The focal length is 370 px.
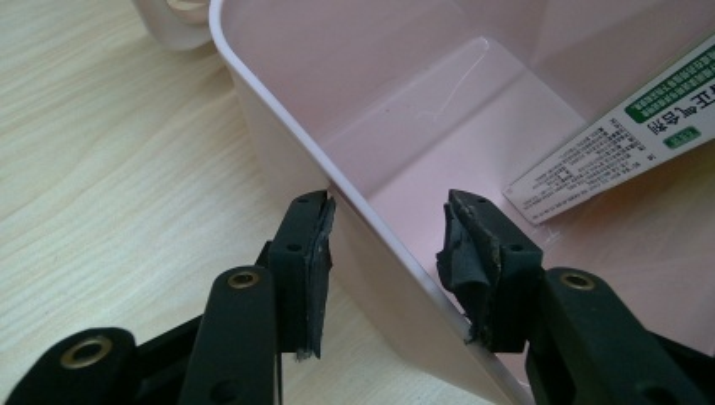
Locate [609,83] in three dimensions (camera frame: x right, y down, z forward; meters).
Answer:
(0.163, -0.077, 0.234)

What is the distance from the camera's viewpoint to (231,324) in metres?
0.058

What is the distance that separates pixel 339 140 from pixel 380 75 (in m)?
0.048

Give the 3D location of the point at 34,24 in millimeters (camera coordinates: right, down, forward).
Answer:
(-211, -117, 239)

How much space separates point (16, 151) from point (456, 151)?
0.263 metres

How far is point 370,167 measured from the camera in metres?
0.229

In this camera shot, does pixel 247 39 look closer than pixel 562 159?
Yes

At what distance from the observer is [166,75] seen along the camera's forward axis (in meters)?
0.237

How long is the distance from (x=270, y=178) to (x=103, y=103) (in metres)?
0.135

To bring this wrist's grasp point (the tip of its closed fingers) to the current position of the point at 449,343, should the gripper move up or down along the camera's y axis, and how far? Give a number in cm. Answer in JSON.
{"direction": "down", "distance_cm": 2.5}

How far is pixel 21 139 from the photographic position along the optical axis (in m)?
0.211

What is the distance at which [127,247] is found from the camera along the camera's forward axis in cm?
19.8

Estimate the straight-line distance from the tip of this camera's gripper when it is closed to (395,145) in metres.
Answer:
0.132

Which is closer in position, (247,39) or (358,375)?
(247,39)

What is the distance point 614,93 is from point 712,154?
73 mm

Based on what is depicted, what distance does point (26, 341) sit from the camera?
0.178 m

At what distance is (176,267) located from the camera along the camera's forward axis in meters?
0.198

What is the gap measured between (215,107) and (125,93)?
56 mm

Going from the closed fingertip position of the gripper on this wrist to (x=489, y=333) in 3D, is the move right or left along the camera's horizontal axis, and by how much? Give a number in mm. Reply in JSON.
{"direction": "right", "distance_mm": 17}

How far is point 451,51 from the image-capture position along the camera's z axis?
0.269 metres

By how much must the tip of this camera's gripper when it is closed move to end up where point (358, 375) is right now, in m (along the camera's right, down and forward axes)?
(-0.009, 0.083, 0.077)

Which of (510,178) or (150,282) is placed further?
(510,178)

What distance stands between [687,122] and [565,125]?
0.141 metres

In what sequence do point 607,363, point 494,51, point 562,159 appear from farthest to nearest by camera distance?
point 494,51, point 562,159, point 607,363

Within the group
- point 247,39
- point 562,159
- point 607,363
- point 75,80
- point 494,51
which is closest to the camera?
point 607,363

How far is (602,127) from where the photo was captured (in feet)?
0.501

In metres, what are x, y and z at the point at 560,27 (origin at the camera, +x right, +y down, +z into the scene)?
(0.133, -0.114, 0.237)
